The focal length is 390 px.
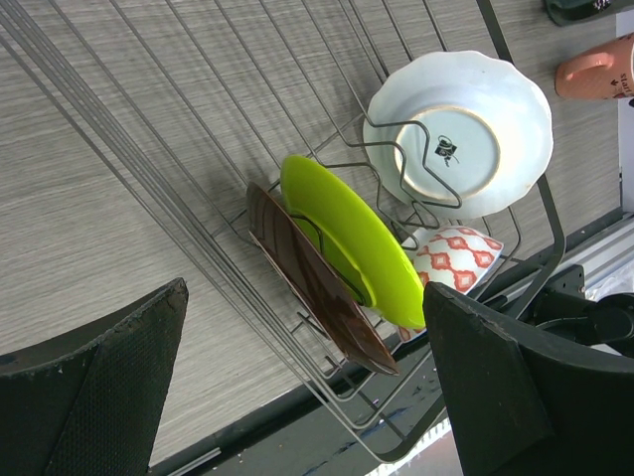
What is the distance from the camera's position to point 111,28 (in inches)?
10.14

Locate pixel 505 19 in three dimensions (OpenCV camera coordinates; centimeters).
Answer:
(20.9, -24.2, 42.8)

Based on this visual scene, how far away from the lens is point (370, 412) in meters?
0.41

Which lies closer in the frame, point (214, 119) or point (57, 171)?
point (57, 171)

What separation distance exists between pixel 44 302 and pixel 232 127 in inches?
7.07

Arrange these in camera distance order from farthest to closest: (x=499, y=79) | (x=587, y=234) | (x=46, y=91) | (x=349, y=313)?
(x=587, y=234)
(x=499, y=79)
(x=46, y=91)
(x=349, y=313)

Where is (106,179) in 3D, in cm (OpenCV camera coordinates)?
(-14.5, -4.0, 26.8)

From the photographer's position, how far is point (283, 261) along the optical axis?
8.76 inches

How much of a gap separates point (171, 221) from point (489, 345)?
9.83 inches

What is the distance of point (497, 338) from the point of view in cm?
9.3

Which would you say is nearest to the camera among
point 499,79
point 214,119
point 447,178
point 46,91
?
point 46,91

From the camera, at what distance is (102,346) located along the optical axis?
87 millimetres

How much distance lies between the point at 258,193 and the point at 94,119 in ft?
0.42

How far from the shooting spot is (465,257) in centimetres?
28.1

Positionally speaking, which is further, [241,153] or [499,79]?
[241,153]

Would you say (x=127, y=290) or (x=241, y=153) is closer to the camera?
(x=127, y=290)

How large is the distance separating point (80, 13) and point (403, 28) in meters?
0.27

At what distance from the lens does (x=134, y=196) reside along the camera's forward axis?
0.28 m

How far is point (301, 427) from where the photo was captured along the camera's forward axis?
1.211 ft

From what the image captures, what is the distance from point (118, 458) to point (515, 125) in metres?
0.30

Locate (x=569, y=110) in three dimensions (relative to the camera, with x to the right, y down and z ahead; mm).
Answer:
(331, -167, 505)

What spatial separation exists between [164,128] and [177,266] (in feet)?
0.34

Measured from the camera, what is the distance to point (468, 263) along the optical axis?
10.93 inches
